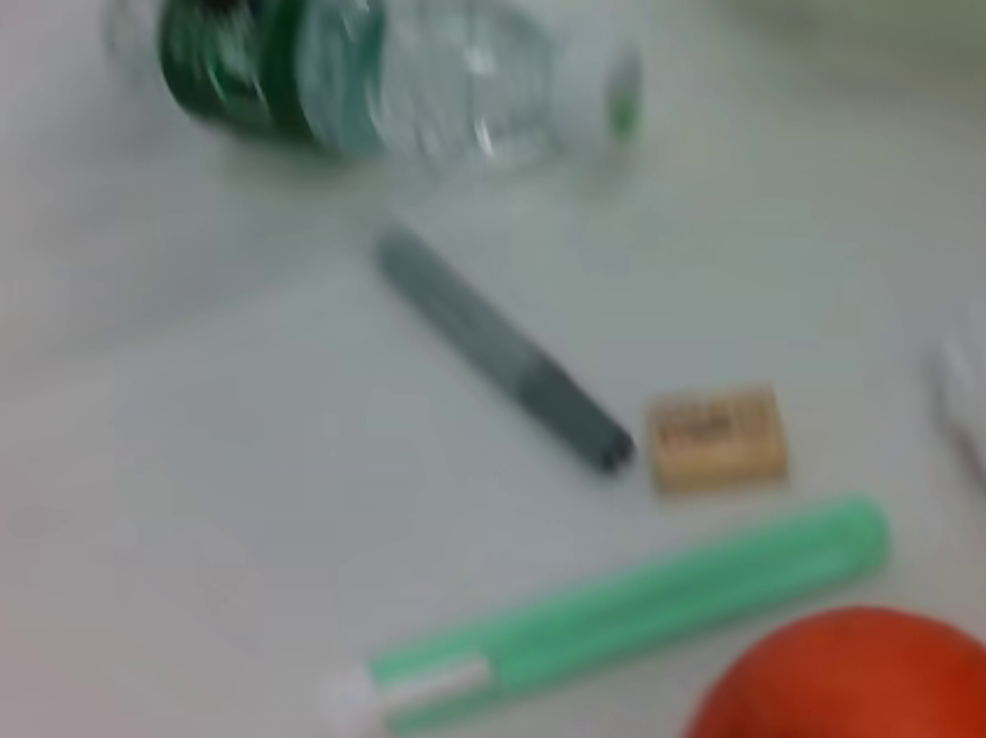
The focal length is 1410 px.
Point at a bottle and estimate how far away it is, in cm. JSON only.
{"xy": [346, 59], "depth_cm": 42.3}
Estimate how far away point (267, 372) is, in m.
0.39
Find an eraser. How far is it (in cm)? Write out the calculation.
Location: (716, 440)
Edge pixels: (649, 450), (781, 431)
Size in pixels = √((781 - 649)² + (450 - 431)²) = 133 px
Actual size ≈ 3.1 cm
Depth = focal length · actual size / size in pixels = 1410 · 3.1 / 133 = 32.9 cm
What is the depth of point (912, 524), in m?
0.32
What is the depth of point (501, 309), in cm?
39.5
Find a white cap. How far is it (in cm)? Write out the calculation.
Location: (596, 78)
Edge pixels: (594, 151), (600, 46)
Size in pixels = √((600 - 594)² + (151 - 46)²) = 105 px
Actual size ≈ 3.1 cm
Depth = focal length · actual size / size in pixels = 1410 · 3.1 / 105 = 41.6 cm
